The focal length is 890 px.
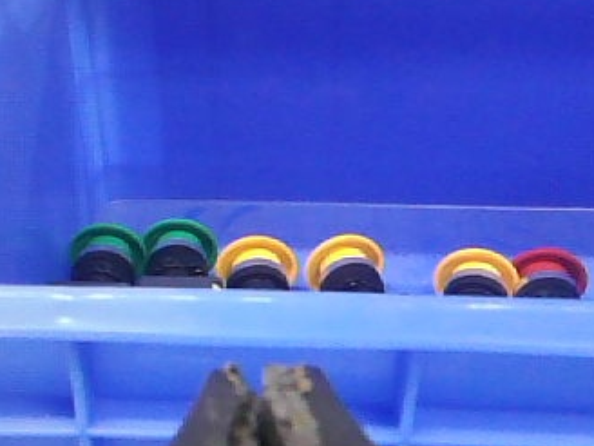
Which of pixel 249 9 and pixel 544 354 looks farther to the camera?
pixel 249 9

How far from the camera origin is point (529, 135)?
0.491 metres

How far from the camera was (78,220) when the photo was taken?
1.483ft

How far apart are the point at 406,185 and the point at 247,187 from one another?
91 millimetres

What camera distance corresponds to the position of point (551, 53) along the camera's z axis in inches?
18.36

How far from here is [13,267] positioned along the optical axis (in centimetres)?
34.8

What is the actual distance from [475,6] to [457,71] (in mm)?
35

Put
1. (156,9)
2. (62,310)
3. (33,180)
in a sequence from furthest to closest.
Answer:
(156,9) → (33,180) → (62,310)

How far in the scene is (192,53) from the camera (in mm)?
463

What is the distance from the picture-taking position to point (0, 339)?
0.171 metres

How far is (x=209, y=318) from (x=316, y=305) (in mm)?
21

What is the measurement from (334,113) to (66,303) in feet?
1.081

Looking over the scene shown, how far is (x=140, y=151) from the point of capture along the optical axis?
0.491 meters

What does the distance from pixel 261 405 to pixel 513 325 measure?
0.075 meters

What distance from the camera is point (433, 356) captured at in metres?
0.177

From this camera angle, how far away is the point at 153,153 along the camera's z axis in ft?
1.614

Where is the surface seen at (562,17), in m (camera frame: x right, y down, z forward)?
(0.133, -0.103, 0.456)

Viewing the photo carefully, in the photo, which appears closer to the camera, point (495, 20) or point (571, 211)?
point (495, 20)

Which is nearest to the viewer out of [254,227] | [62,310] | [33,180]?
[62,310]

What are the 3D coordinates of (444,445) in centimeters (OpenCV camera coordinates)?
(3.1, 4.6, 18.7)

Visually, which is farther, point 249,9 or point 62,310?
point 249,9

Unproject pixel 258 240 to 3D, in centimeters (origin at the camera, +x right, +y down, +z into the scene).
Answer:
(-1.8, 0.8, 41.2)

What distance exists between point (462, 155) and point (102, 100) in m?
0.199
